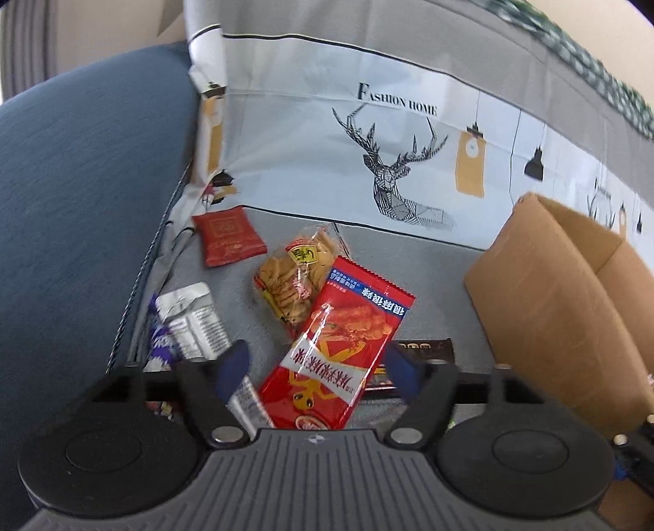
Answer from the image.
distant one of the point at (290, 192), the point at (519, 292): the point at (290, 192)
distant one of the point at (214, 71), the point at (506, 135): the point at (506, 135)
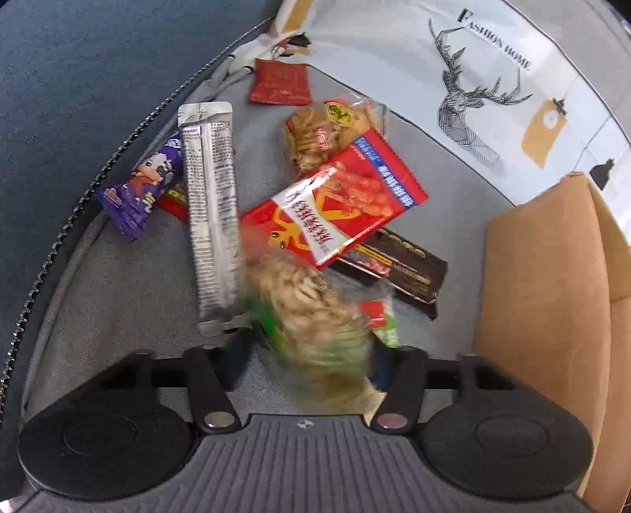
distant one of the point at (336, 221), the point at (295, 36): the point at (295, 36)
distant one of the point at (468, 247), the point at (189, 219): the point at (468, 247)
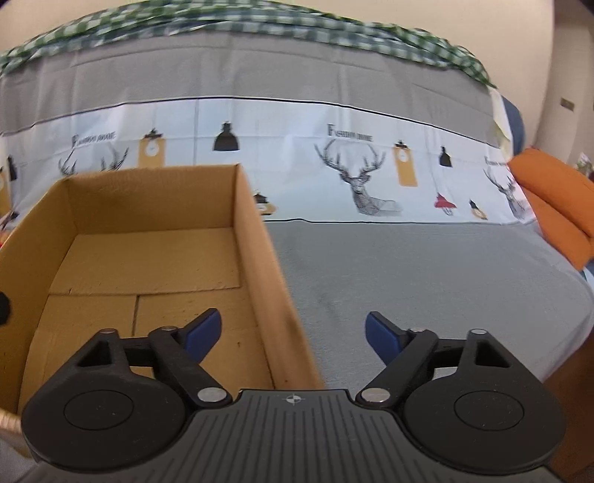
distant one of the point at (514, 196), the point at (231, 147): the point at (514, 196)
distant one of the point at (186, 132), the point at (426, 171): the point at (426, 171)
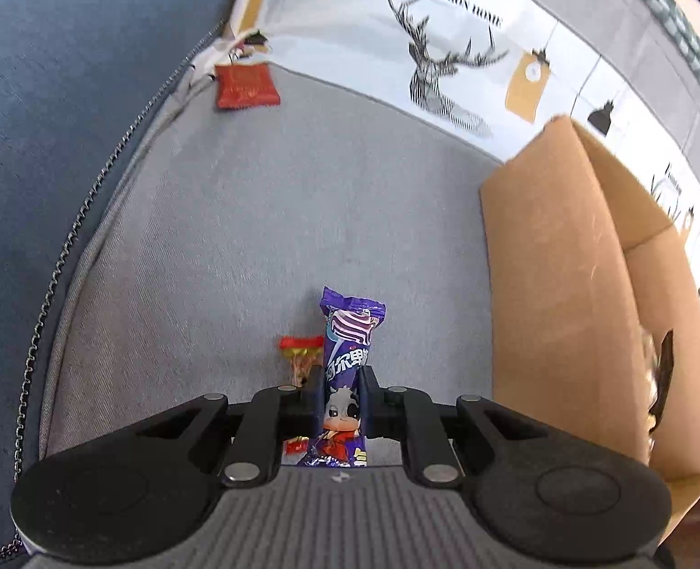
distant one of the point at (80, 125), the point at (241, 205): the point at (241, 205)
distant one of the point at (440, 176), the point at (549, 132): the point at (440, 176)
